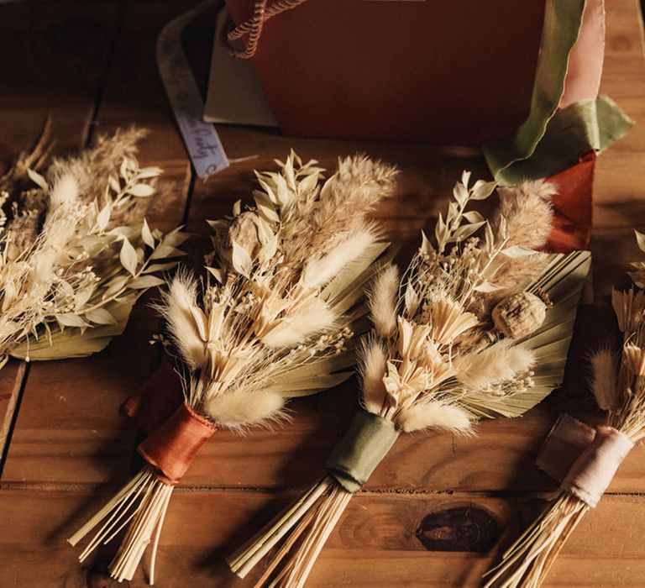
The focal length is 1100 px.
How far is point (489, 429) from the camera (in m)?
0.62
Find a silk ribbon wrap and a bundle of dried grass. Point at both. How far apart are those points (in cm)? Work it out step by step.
Silk ribbon wrap: at (583, 457), depth ≈ 59.8 cm
Bundle of dried grass: at (261, 321), depth ≈ 61.1 cm
Difference across the image ≈ 19.0 cm
Depth difference = 61.1 − 59.8 = 1.3 cm
Straight-line distance = √(difference across the image² + depth difference²) = √(19.0² + 1.3²) = 19.0 cm
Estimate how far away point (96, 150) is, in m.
0.69
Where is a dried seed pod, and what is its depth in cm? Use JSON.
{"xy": [239, 236], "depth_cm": 62.7}
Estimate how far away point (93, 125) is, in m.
0.72
